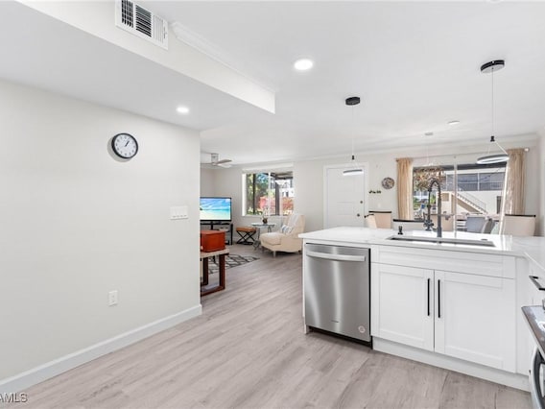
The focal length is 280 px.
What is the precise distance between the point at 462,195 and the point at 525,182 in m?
0.95

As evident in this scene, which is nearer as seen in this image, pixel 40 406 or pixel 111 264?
pixel 40 406

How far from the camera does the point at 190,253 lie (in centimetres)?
314

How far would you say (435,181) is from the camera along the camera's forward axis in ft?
8.13

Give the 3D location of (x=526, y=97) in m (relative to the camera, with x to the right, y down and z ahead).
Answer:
(2.72, -1.15, 3.08)

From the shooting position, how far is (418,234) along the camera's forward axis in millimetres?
2603

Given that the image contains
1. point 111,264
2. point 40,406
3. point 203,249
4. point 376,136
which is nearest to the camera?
point 40,406

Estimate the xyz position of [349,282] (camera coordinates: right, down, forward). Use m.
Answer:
(0.67, 0.68, 2.47)

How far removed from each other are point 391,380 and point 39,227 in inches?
108

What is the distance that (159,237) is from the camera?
282 cm

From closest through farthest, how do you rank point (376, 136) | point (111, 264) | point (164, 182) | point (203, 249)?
point (111, 264) → point (164, 182) → point (203, 249) → point (376, 136)

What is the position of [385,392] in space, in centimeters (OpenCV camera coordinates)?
(75, 125, 189)

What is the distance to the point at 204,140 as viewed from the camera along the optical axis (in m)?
5.18

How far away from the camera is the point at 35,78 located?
5.99ft

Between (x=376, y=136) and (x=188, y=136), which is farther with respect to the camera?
(x=376, y=136)

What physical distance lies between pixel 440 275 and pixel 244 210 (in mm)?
6960

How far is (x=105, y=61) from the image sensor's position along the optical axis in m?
1.64

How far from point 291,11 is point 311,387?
2369mm

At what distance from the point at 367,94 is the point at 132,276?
9.54 ft

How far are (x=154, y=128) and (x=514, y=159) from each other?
5.80 meters

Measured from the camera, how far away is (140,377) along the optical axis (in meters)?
2.02

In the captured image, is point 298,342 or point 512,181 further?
point 512,181

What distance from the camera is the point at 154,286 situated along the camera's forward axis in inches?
109
